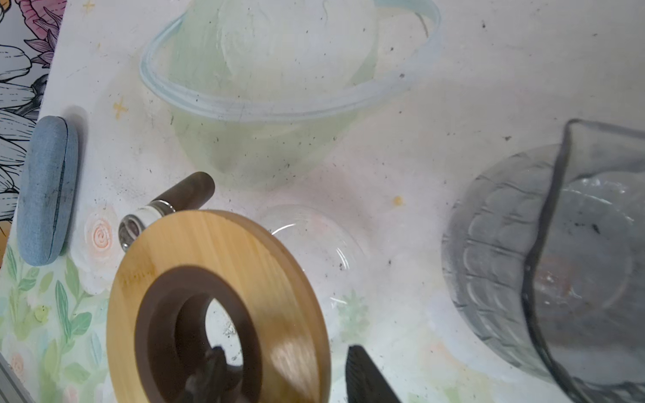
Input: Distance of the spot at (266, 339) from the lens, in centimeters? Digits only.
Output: 9.3
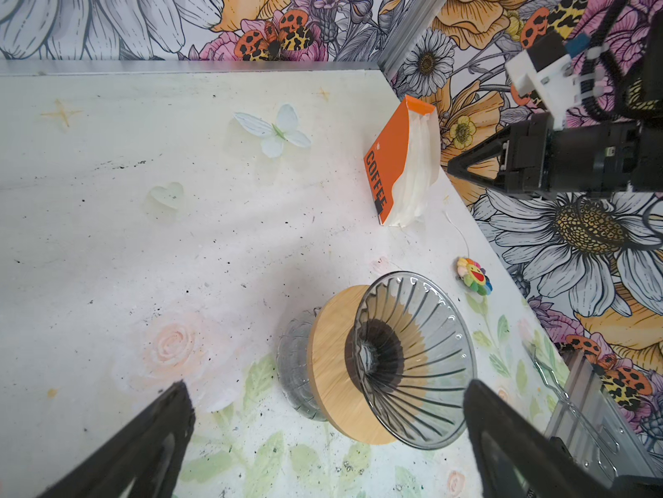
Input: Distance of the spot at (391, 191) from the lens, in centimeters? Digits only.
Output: 42.1
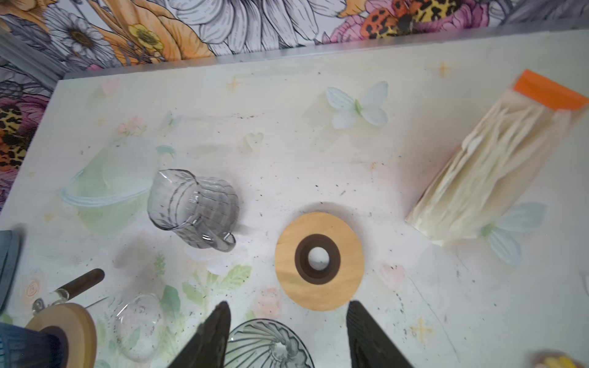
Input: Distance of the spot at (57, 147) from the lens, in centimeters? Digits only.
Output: 48.5
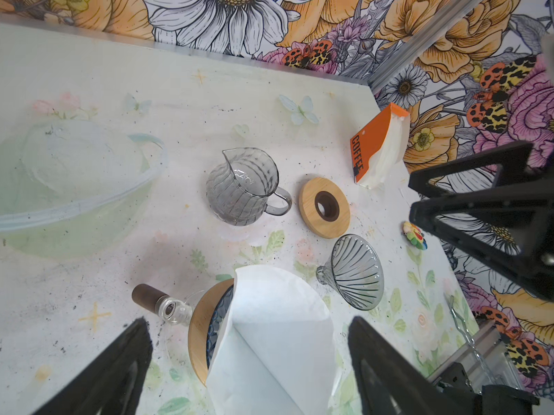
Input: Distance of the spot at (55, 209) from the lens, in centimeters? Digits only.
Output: 27.4
